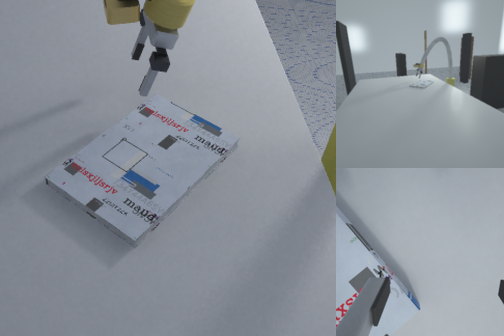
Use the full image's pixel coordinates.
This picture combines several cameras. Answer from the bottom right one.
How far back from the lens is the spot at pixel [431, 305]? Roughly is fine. Roughly 16 cm
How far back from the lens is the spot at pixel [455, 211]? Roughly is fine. Roughly 15 cm
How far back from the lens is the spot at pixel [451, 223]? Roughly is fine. Roughly 15 cm
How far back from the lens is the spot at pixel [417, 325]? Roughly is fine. Roughly 15 cm
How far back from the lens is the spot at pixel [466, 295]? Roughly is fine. Roughly 16 cm
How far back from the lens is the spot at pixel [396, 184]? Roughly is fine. Roughly 15 cm
